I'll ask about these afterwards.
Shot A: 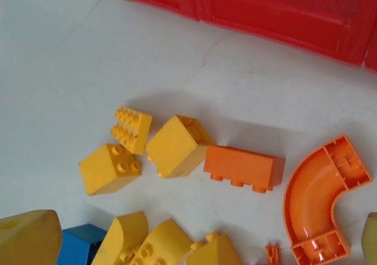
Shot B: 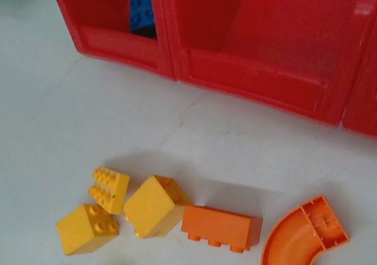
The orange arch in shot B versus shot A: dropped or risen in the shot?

dropped

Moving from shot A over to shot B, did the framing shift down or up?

up

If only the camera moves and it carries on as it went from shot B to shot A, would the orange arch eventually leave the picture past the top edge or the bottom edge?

the top edge

